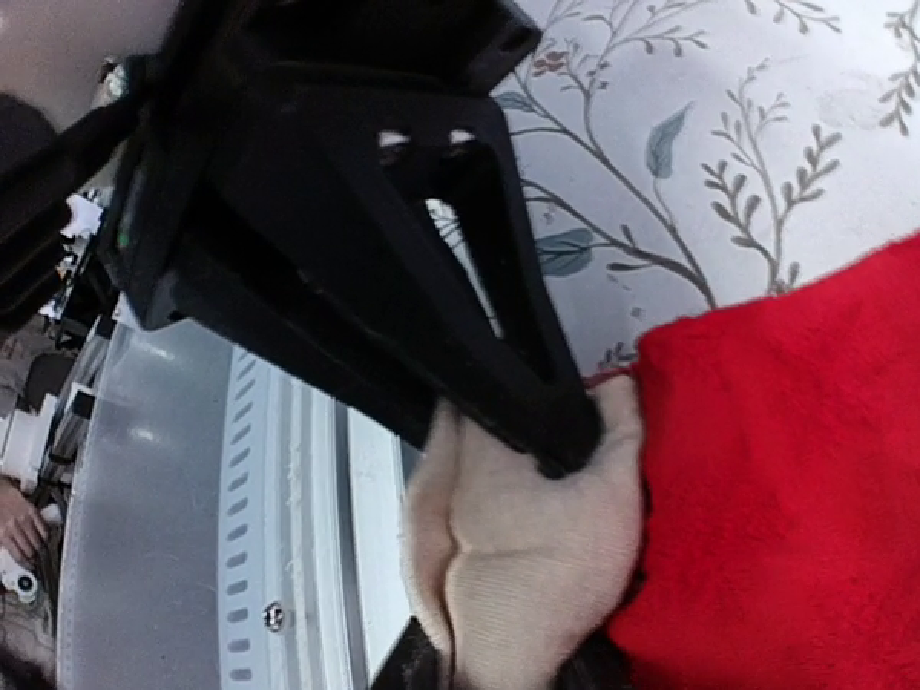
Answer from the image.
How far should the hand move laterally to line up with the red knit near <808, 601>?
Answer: 0.046 m right
